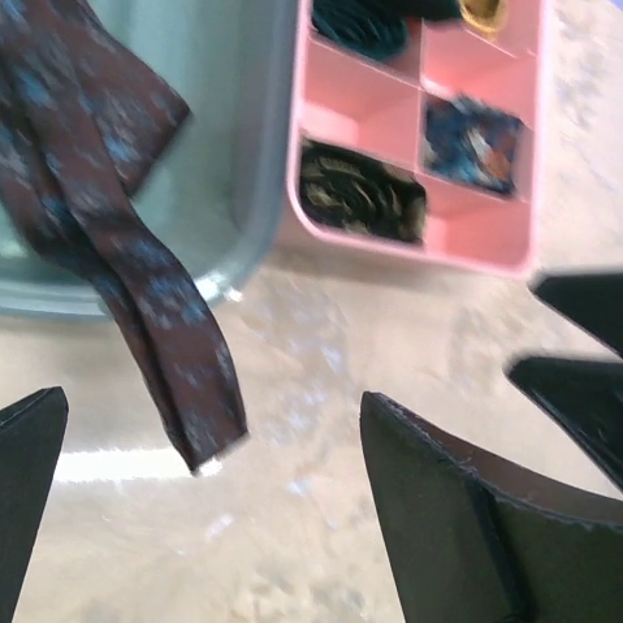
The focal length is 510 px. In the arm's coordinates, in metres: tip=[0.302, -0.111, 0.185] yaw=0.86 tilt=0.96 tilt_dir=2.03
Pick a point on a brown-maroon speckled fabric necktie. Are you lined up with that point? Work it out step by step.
Brown-maroon speckled fabric necktie: pixel (66, 119)
Where the gripper would land, going straight down: (77, 360)
Offset right in the picture ≈ -0.014 m
Offset up in the picture ≈ 0.129 m
Picture right, in the arm's axes = (cos(yaw), sin(yaw)) = (cos(0.86), sin(0.86)) = (0.652, 0.758)
Picture up, in the arm's axes = (-sin(yaw), cos(yaw)) = (-0.758, 0.652)
Move = offset right × picture right + offset up × picture up = -0.014 × (0.652, 0.758) + 0.129 × (-0.758, 0.652) = (-0.107, 0.073) m
Target = tip + move = (0.302, -0.111) + (-0.107, 0.073) = (0.195, -0.038) m
Length of the move = √((-0.107)² + 0.073²) = 0.130 m
Lined up (within 0.02 m)? 0.130 ≥ 0.02, so no
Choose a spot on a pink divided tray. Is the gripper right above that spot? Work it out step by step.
Pink divided tray: pixel (358, 103)
Where the gripper would land, going straight down: (77, 360)
Offset right in the picture ≈ 0.197 m
Offset up in the picture ≈ 0.187 m
Picture right, in the arm's axes = (cos(yaw), sin(yaw)) = (cos(0.86), sin(0.86)) = (0.652, 0.758)
Picture up, in the arm's axes = (-sin(yaw), cos(yaw)) = (-0.758, 0.652)
Move = offset right × picture right + offset up × picture up = 0.197 × (0.652, 0.758) + 0.187 × (-0.758, 0.652) = (-0.013, 0.271) m
Target = tip + move = (0.302, -0.111) + (-0.013, 0.271) = (0.289, 0.160) m
Length of the move = √((-0.013)² + 0.271²) = 0.271 m
Lined up (within 0.02 m)? 0.271 ≥ 0.02, so no
